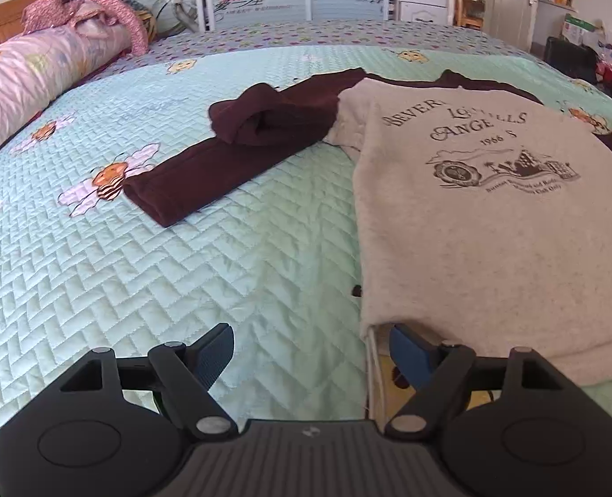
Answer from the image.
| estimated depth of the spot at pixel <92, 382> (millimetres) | 76 |
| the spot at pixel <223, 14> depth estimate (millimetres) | 1824 |
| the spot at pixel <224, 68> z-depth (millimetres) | 629 |
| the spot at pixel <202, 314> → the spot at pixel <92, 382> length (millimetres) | 128 |
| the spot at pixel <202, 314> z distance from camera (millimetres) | 204 |
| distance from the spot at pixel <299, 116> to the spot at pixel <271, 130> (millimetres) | 31 |
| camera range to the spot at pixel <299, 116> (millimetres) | 301 |
